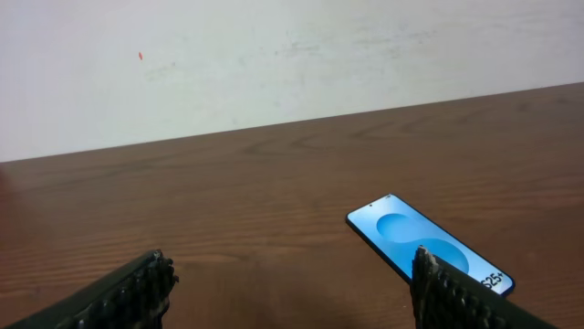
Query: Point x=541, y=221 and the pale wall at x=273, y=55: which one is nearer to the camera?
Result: Point x=541, y=221, I think.
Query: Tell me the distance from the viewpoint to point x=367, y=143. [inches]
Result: 20.2 inches from the camera.
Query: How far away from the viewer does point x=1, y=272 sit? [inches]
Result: 13.2 inches.
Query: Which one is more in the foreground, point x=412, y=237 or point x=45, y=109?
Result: Pretty sure it's point x=412, y=237.
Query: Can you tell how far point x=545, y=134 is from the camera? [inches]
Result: 18.7 inches or so.
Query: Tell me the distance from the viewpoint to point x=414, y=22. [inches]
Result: Estimated at 21.8 inches.
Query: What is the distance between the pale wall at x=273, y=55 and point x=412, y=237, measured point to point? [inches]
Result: My estimate is 16.0 inches.
